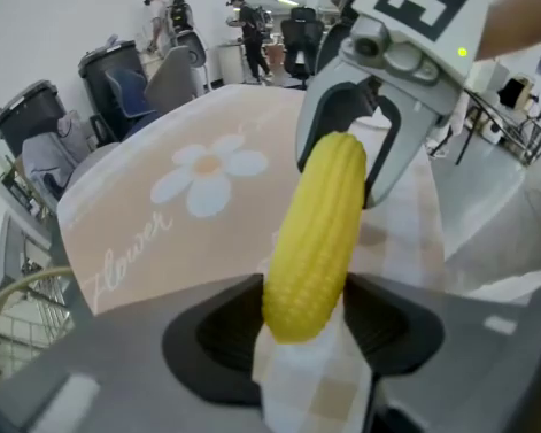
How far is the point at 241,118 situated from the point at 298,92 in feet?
0.685

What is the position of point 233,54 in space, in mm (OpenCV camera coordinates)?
(-768, -2791, 2270)

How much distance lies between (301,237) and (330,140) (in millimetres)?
83

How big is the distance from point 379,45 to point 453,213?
1.487 m

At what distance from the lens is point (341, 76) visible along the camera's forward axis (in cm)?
10.7

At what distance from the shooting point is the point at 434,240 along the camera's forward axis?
0.469 ft

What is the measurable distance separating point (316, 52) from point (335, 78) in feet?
7.694

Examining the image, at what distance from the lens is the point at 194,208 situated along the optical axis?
209 millimetres

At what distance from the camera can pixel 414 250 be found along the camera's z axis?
0.470ft

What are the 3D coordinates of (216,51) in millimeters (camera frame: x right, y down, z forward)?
(-1133, -2961, 2312)

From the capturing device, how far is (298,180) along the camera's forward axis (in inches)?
8.62

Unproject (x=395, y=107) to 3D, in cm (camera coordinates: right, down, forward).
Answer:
(9.0, -7.8, 9.0)

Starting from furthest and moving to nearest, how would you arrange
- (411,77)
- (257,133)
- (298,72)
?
1. (298,72)
2. (257,133)
3. (411,77)

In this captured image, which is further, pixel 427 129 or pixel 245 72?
pixel 245 72

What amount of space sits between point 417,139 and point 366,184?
5.0cm

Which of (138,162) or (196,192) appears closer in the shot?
(196,192)

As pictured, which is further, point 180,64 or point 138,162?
point 180,64

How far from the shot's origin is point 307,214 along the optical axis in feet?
0.374

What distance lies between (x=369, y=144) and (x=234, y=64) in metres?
3.494

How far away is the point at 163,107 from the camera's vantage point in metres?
0.725

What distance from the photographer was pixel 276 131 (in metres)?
0.288

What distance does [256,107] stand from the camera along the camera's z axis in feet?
1.167

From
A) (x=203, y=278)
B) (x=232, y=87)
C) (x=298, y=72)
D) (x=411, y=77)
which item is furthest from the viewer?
(x=298, y=72)
